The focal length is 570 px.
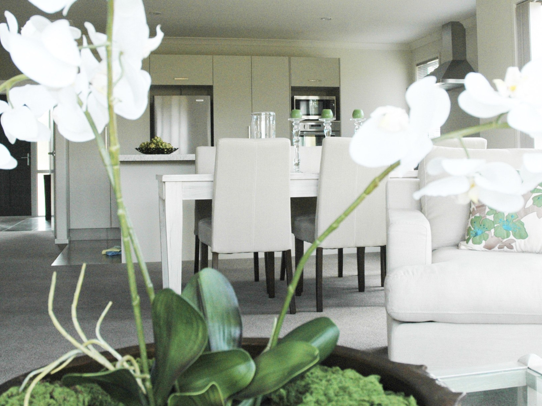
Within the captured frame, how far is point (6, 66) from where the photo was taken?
7592 millimetres

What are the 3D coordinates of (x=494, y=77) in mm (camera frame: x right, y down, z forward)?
(2055, -1151, 5214)

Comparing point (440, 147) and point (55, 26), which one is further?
point (440, 147)

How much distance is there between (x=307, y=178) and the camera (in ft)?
10.7

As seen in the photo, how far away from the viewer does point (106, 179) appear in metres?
7.07

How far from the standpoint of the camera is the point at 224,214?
2996mm

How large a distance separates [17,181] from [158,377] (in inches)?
433

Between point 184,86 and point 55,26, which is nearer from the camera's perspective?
point 55,26

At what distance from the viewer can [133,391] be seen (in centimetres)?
47

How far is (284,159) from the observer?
2997mm

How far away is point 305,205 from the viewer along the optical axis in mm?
4262

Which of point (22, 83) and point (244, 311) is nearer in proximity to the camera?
point (244, 311)

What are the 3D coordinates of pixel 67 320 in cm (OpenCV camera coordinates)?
(-108, 63, 306)

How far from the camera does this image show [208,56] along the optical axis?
7346mm

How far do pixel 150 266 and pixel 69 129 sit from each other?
426cm

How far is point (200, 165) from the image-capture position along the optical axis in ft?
12.9

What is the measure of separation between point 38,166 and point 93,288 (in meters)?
7.52

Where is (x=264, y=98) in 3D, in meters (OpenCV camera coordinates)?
(-0.09, -1.37, 7.53)

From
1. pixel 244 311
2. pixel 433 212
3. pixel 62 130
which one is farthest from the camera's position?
pixel 244 311

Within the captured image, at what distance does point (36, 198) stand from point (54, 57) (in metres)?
10.9

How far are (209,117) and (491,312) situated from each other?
604cm

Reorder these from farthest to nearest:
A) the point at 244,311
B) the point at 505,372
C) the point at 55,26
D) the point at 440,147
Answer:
the point at 244,311 → the point at 440,147 → the point at 505,372 → the point at 55,26

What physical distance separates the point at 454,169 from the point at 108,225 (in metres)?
7.02
